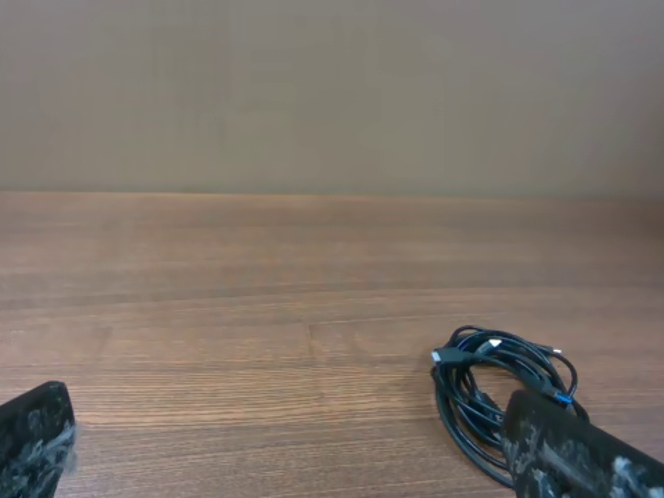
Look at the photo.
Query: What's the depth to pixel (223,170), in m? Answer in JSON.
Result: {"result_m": 0.602}
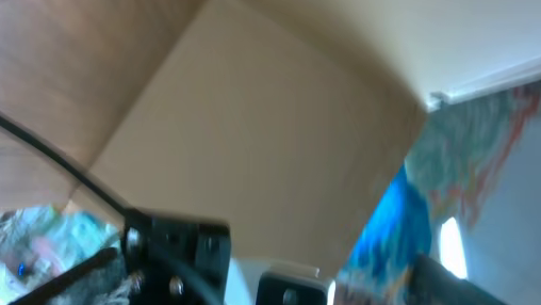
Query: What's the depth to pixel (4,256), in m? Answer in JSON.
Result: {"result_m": 2.241}
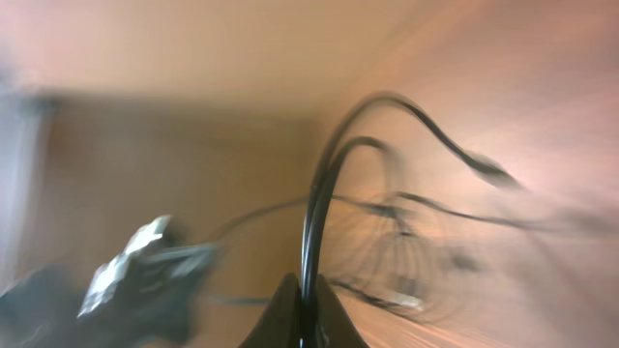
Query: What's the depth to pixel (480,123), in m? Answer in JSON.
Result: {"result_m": 0.450}
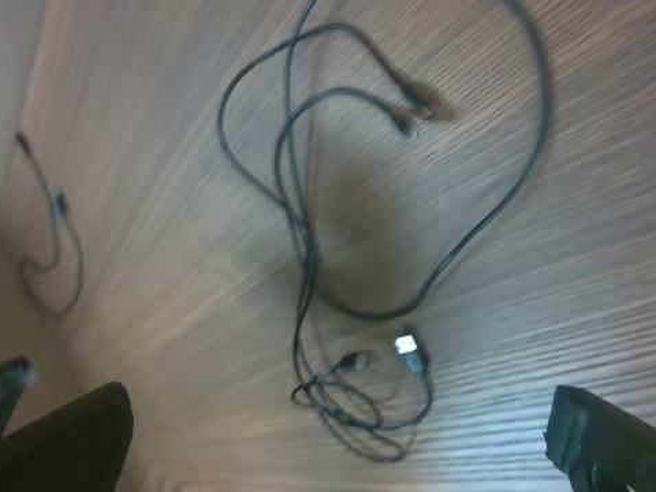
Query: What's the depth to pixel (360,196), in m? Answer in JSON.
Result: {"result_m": 0.311}
